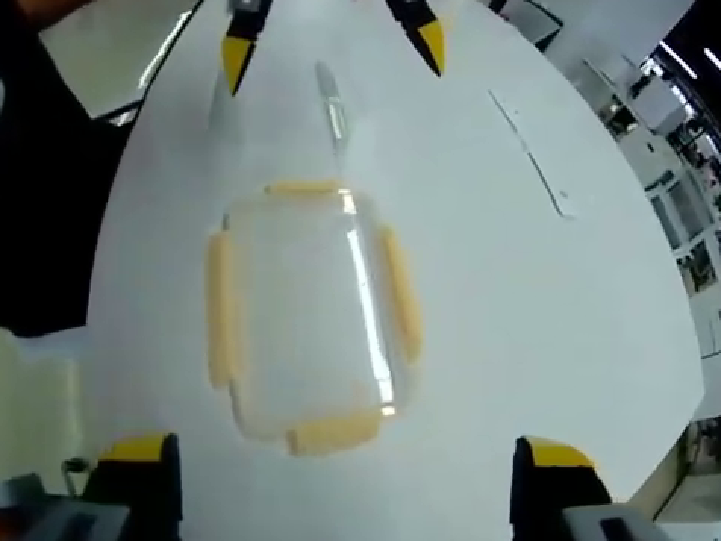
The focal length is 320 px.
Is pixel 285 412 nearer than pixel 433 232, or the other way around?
pixel 285 412

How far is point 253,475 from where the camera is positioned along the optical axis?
182 millimetres

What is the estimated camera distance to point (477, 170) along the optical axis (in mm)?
380

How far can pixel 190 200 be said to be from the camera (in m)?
0.259

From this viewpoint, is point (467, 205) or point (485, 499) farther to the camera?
point (467, 205)

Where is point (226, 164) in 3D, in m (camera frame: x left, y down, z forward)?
(0.130, -0.108, 0.286)

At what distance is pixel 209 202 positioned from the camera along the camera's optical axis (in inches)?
10.37

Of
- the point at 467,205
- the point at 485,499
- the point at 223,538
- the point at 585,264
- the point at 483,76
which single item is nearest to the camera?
the point at 223,538

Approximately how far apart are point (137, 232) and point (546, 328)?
42.0 centimetres

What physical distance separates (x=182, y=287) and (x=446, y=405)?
0.236 metres

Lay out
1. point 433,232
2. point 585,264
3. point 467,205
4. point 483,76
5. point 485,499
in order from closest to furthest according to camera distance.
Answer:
1. point 485,499
2. point 433,232
3. point 467,205
4. point 585,264
5. point 483,76

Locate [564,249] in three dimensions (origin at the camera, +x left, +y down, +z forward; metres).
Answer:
(-0.277, -0.035, 0.371)

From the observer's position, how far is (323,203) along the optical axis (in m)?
0.290

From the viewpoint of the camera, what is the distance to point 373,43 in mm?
484

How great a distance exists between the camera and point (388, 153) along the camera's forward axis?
0.346 m

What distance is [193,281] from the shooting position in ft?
0.756

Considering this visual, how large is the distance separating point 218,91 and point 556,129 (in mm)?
640

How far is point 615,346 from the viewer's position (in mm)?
335

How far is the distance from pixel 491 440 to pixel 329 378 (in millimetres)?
158

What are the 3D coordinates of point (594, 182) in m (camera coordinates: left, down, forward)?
(-0.474, -0.191, 0.503)

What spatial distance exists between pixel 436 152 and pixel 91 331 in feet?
1.346

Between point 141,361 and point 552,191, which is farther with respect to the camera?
point 552,191

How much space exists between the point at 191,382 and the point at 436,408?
19.3 cm
